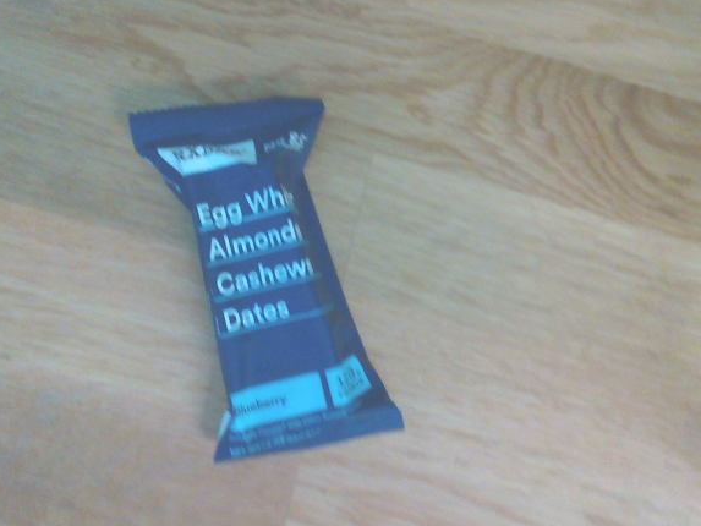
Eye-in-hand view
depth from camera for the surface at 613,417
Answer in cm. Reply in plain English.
That's 26.9 cm.
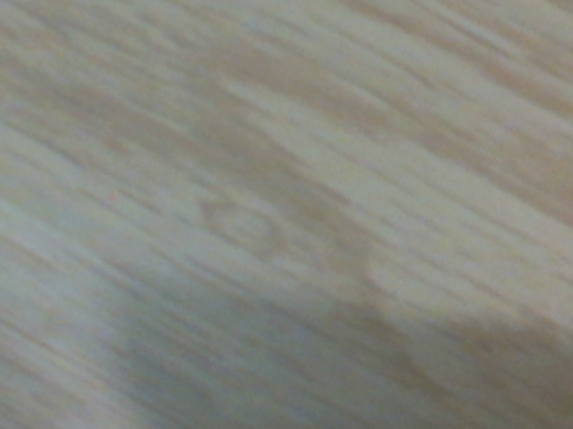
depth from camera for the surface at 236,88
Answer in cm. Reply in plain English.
That's 13.3 cm.
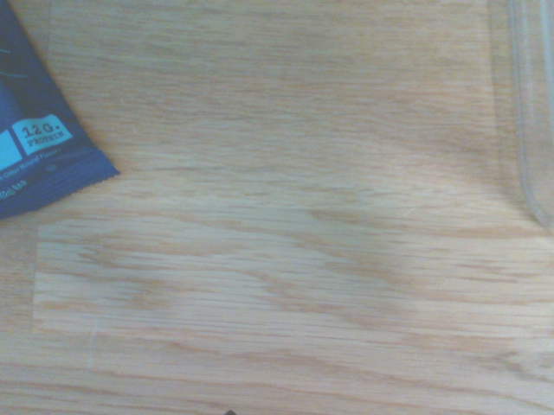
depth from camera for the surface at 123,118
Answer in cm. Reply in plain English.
That's 20.3 cm.
